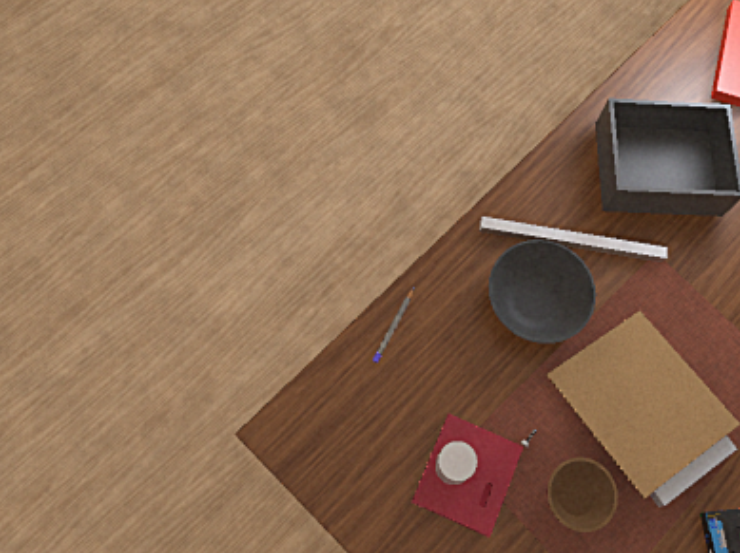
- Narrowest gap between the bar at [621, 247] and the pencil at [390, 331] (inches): 4.8
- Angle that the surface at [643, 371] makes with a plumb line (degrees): 81
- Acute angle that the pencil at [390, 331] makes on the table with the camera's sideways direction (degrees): 63
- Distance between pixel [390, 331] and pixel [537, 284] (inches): 8.2
